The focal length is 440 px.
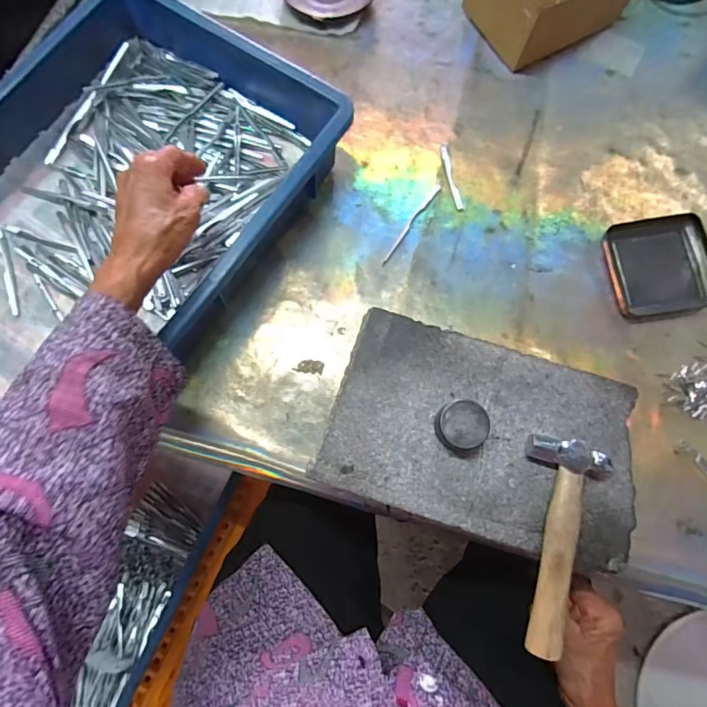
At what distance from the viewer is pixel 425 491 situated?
0.338 metres

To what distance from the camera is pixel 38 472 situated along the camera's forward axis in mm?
233

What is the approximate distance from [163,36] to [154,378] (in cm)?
39.8

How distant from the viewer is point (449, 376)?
0.364 metres

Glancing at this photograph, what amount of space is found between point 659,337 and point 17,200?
2.210ft

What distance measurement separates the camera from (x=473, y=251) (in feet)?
1.517

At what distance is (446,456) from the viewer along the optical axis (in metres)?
0.346

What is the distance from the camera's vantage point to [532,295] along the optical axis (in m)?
0.450

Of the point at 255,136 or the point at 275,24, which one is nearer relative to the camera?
the point at 255,136

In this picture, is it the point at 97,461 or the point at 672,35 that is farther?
the point at 672,35

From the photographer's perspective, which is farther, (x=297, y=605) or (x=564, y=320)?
(x=564, y=320)

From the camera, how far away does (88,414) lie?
0.251 meters

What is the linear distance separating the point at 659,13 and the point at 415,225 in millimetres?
448

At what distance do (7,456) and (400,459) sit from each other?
0.254 m

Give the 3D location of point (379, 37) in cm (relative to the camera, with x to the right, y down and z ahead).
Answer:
(3.1, -37.8, 54.3)

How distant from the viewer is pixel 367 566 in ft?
1.563

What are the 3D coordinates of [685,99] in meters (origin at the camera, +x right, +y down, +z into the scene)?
(0.386, -0.295, 0.532)

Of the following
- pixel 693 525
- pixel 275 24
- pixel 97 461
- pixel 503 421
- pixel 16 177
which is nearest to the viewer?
pixel 97 461

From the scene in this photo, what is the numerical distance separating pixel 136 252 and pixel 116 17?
0.348 m

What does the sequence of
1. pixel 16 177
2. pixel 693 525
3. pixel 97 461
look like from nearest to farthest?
1. pixel 97 461
2. pixel 693 525
3. pixel 16 177

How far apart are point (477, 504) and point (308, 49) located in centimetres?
53.6

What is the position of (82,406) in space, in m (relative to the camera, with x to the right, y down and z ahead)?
(-0.158, 0.031, 0.252)

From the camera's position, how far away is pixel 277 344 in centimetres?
42.9
